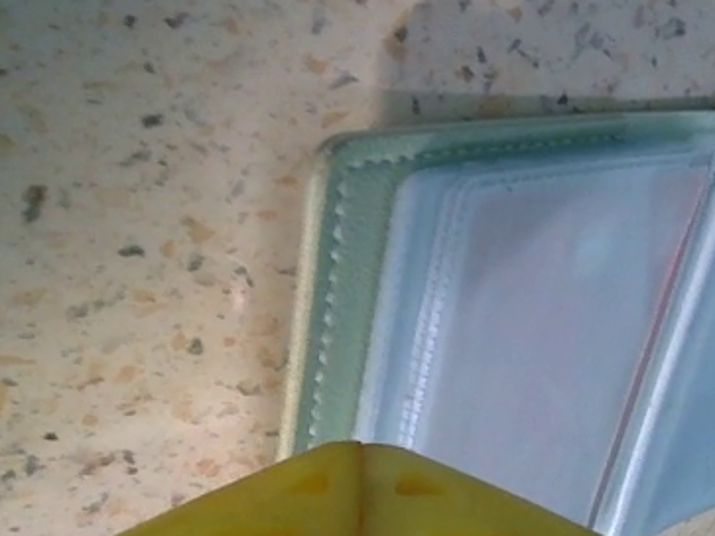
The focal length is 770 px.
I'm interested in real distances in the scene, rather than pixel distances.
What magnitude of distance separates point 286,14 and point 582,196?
0.054 metres

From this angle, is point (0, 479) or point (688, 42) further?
point (688, 42)

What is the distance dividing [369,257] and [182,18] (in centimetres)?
3.7

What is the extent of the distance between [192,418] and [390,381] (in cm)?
2.8

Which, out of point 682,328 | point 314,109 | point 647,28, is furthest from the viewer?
point 682,328

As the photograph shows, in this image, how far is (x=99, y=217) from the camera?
0.280ft

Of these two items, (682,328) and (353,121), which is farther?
(682,328)

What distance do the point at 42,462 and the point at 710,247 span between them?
4.54 inches

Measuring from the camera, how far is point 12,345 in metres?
0.087

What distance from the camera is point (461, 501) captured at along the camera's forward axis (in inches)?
3.04

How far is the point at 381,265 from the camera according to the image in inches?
3.92

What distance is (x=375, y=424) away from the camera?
112 mm

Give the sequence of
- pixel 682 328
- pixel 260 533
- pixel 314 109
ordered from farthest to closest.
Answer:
1. pixel 682 328
2. pixel 314 109
3. pixel 260 533

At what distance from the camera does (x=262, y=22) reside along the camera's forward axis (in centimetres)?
8.5

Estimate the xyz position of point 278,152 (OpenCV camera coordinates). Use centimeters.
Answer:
(-1.0, -1.4, 9.3)

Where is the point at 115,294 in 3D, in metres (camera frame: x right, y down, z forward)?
(-0.029, 0.003, 0.091)

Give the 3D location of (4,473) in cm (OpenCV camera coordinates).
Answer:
(-4.3, 2.5, 9.4)

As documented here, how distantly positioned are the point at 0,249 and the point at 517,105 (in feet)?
0.234

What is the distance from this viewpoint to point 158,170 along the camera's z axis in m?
0.086

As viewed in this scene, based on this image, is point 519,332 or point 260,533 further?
point 519,332

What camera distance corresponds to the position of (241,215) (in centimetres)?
9.5

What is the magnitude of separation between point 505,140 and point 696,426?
9.8 cm

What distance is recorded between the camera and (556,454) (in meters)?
0.142
